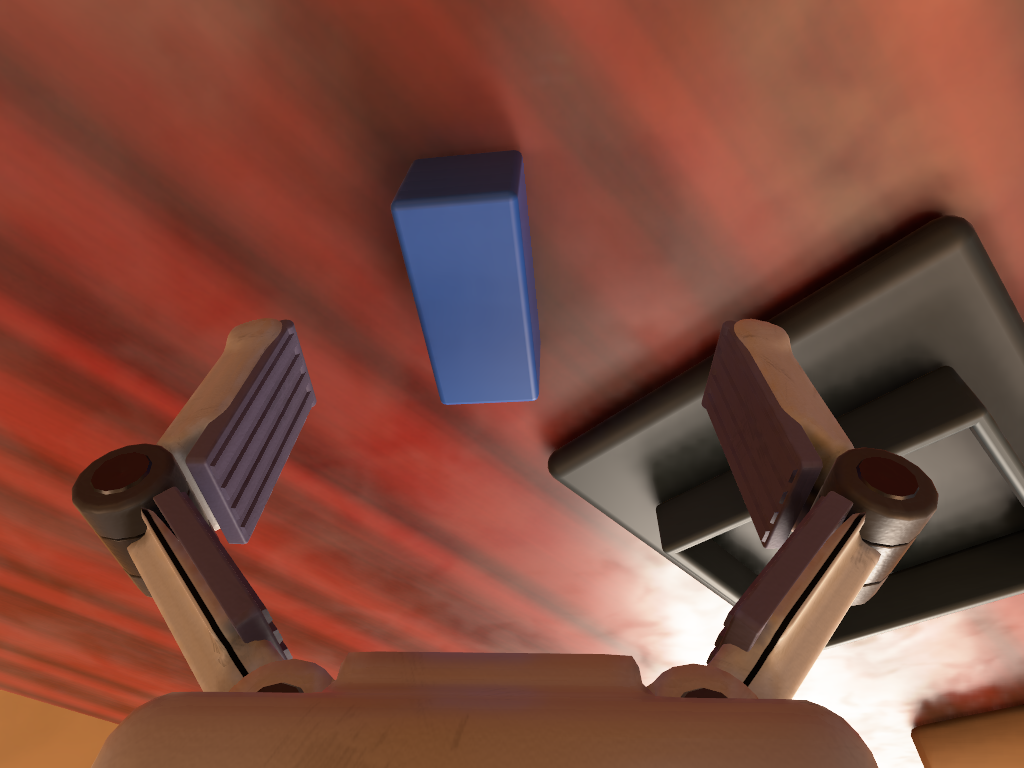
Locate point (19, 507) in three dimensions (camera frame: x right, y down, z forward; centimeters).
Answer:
(-22.0, 5.5, 25.4)

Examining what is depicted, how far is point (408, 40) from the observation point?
0.412ft

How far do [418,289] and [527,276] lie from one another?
0.086 ft

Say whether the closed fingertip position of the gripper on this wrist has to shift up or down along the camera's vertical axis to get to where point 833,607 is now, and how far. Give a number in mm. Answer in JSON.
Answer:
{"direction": "down", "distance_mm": 38}

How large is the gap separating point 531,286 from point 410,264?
0.108 ft

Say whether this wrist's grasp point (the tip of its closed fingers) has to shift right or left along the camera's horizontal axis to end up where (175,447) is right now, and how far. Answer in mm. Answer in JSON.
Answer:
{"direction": "left", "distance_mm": 57}

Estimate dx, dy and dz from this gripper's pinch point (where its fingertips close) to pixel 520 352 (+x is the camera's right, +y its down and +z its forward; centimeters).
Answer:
(0.3, -0.2, 0.9)

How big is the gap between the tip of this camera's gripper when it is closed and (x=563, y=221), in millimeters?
43

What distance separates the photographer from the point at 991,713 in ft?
1.100

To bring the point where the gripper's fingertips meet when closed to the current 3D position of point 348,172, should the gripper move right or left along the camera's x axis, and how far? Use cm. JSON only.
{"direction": "left", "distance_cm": 4.1}

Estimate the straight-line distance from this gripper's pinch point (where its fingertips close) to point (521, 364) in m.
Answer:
0.012

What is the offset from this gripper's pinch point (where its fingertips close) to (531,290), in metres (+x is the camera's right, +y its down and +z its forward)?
(0.006, -0.018, 0.010)

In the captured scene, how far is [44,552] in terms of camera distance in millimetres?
278

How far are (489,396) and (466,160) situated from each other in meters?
0.061

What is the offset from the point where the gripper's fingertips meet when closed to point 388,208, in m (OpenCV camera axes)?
(-0.032, -0.041, 0.015)

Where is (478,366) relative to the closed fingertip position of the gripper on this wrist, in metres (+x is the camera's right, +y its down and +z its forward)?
(-0.008, 0.001, 0.013)

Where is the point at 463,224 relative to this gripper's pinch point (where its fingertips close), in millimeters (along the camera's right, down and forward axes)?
(-9, -29, -13)

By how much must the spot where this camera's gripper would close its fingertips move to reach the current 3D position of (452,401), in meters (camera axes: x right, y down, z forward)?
(-0.016, 0.011, 0.022)

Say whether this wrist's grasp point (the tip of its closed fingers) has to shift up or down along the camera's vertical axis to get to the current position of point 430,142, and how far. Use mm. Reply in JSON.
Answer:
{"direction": "up", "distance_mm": 54}

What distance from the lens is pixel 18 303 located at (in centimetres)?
17.9
